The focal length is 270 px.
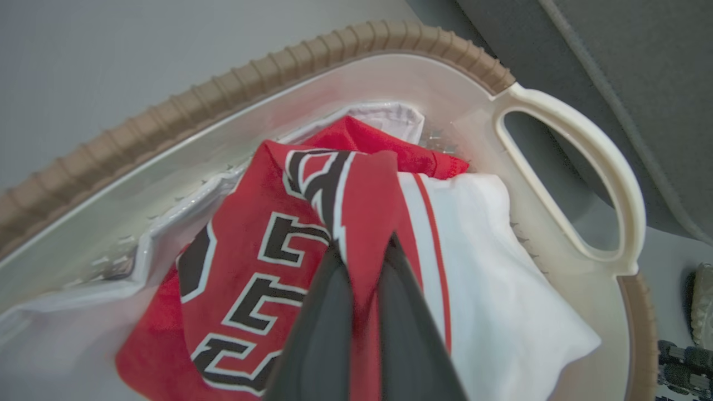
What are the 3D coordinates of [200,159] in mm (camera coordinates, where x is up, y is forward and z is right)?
(13, 107, -62)

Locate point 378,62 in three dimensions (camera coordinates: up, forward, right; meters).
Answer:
(0.063, 0.131, 0.011)

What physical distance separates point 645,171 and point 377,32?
0.263m

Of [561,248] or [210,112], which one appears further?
[561,248]

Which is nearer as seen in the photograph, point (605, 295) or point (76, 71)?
point (605, 295)

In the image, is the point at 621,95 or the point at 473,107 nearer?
the point at 473,107

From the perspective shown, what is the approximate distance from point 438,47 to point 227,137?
0.337 feet

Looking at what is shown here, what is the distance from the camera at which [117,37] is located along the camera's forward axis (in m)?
0.185

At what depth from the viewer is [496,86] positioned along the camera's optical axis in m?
0.130

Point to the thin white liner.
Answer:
(82,331)

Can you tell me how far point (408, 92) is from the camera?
149 millimetres

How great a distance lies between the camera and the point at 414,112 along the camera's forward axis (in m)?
0.156

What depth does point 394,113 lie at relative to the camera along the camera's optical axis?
0.155 meters

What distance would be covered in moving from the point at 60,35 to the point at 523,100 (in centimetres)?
29.1

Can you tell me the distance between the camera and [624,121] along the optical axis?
21.2 centimetres

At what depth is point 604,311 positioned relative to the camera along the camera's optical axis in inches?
5.02

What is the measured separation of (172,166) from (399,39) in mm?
109

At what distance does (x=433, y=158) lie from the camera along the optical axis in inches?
6.02
